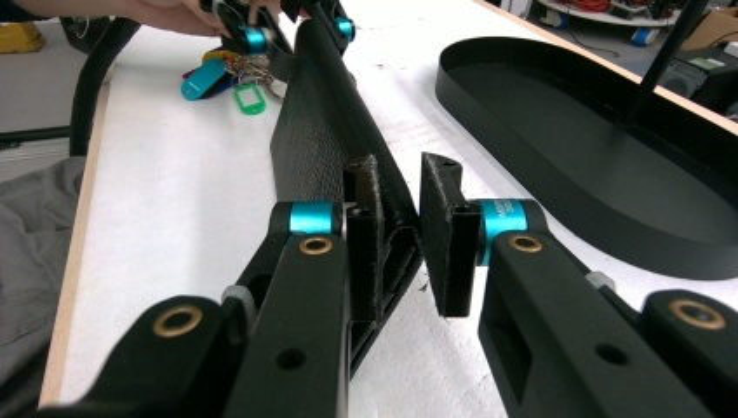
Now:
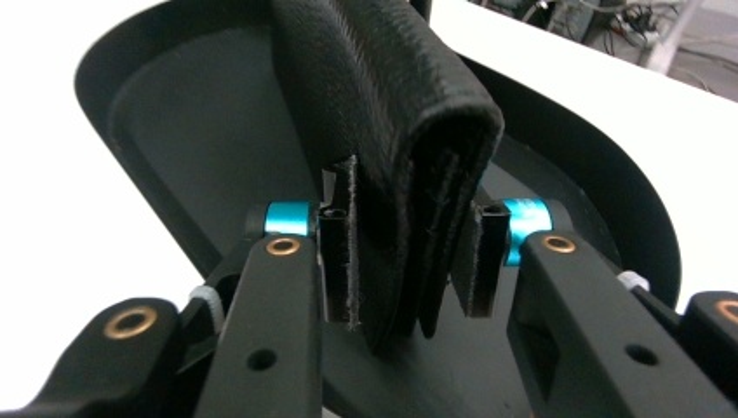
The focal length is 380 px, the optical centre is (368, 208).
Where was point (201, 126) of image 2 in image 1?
[489, 107]
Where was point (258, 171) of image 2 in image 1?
[528, 135]
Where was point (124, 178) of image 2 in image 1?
[450, 120]
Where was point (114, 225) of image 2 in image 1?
[450, 138]
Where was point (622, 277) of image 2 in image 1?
on the gripper
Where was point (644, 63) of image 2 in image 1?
out of view
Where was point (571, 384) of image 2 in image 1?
on the gripper
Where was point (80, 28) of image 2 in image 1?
[402, 44]
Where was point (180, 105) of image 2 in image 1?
[474, 94]
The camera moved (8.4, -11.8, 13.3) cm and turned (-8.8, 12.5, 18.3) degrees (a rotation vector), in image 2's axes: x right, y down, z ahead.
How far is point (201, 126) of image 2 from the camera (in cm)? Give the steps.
Same point in image 1: (489, 107)
Lens distortion: small
Corrected for the turn = (489, 107) rotated by (8.8, -12.5, -18.3) degrees = (361, 26)
Disparity in x = 361 - 201 = 160 px
Pixels from centre = 361 - 368 = -7 px
Depth = (focal length × move right - pixels from centre × move ahead) / disparity = (380 × 8.4 - (-7) × 13.3) / 160 = (3192 - (-93.1)) / 160 = 3285.1 / 160 = 20.5 cm
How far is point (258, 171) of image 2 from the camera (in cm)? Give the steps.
Same point in image 1: (528, 135)
Lens distortion: small
Corrected for the turn = (528, 135) rotated by (8.8, -12.5, -18.3) degrees = (405, 45)
Disparity in x = 405 - 258 = 147 px
Pixels from centre = 405 - 368 = 37 px
Depth = (focal length × move right - pixels from centre × move ahead) / disparity = (380 × 8.4 - 37 × 13.3) / 147 = (3192 - 492.1) / 147 = 2699.9 / 147 = 18.4 cm
